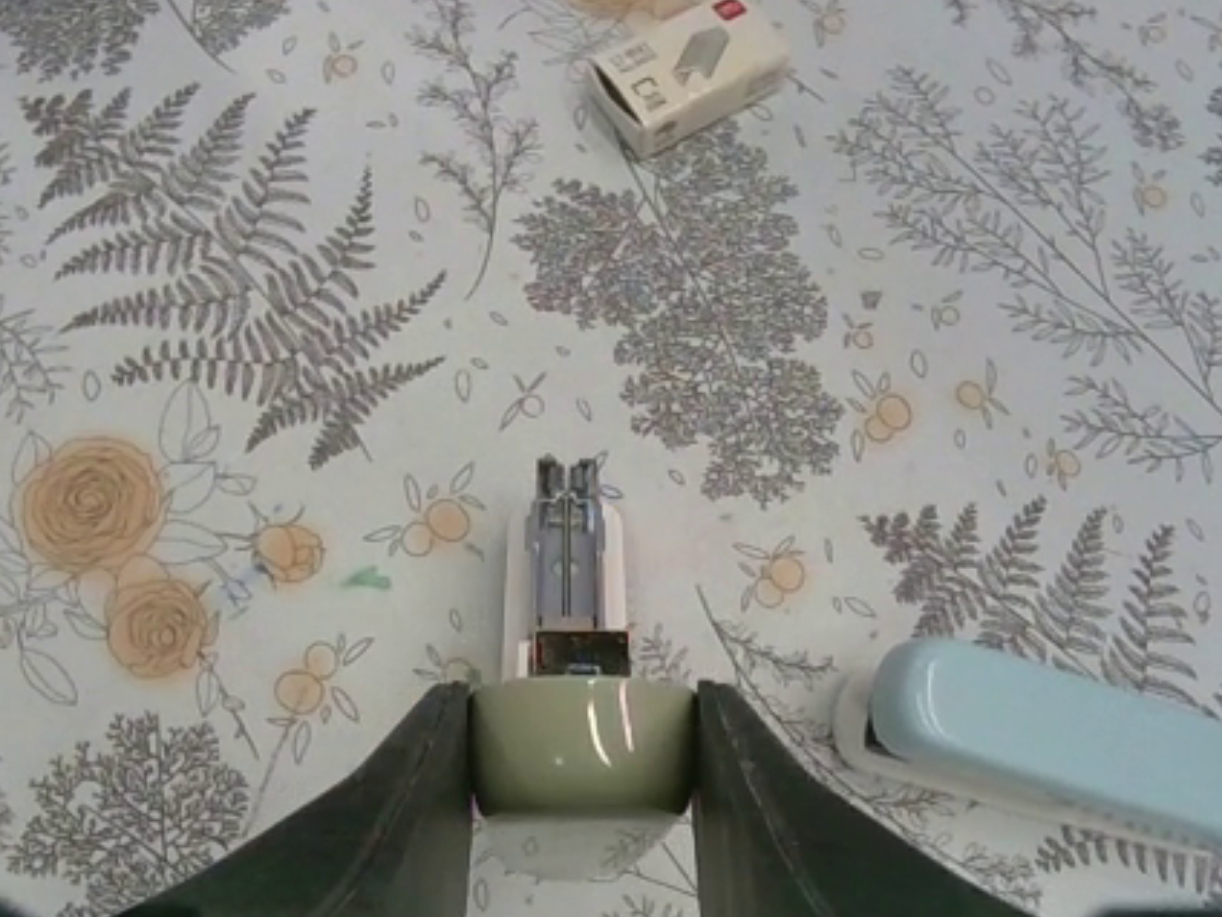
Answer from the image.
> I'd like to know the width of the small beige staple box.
about 3.3 cm
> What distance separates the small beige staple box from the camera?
about 34.0 cm
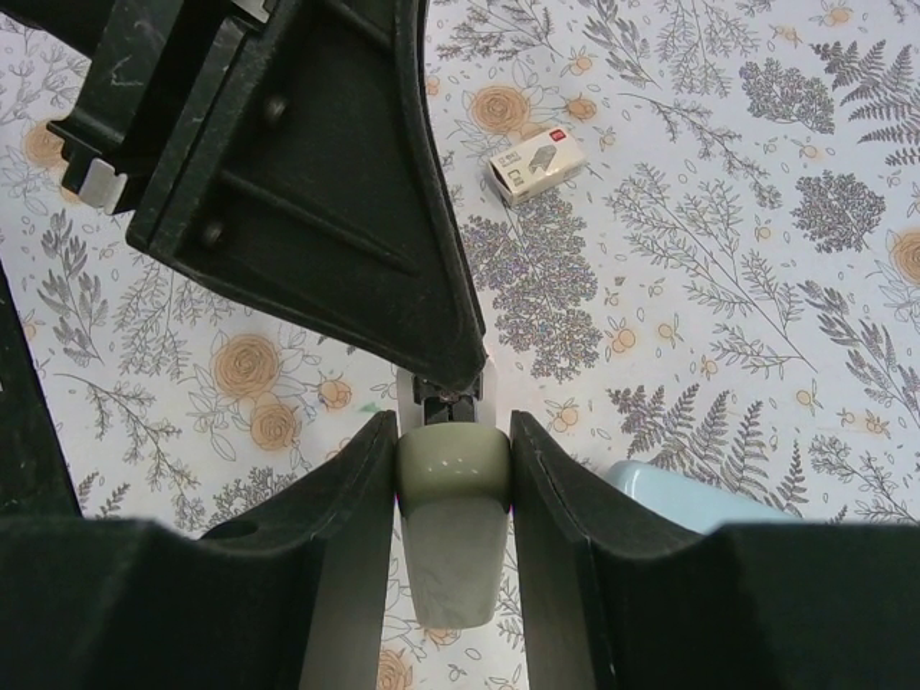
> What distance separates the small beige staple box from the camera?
about 35.1 cm
